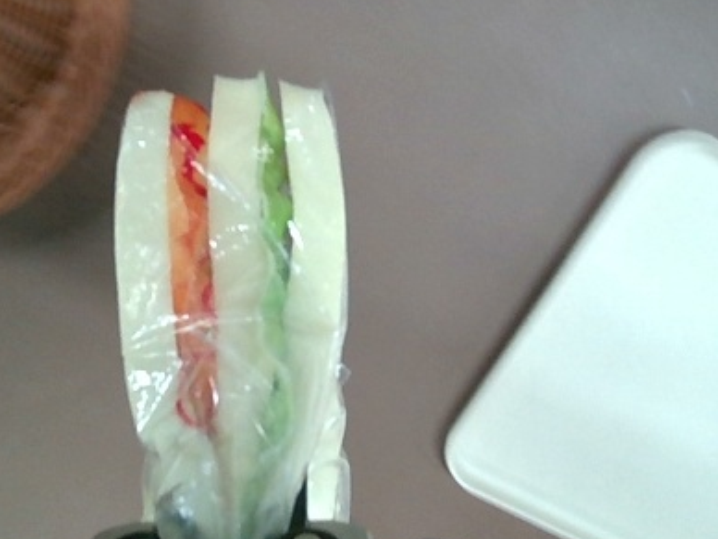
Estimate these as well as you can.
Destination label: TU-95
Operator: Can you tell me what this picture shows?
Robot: A sandwich in clear plastic wrap is held by a gripper above a grey-brown surface, with a white rounded-corner object to the right and part of a brown round item at the top left.
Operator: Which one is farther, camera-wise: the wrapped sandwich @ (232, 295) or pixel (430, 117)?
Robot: Pixel (430, 117)
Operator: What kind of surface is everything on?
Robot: A plain grey-brown surface
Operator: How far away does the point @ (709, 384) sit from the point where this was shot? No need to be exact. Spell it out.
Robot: Forty-six centimetres
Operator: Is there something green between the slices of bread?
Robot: Yes, there is a green filling between two of the slices.
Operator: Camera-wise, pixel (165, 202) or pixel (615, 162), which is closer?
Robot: Pixel (165, 202)
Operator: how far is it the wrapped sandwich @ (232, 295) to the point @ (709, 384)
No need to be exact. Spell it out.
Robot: Forty-two centimetres
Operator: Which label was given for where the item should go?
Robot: The destination label is TU-95.
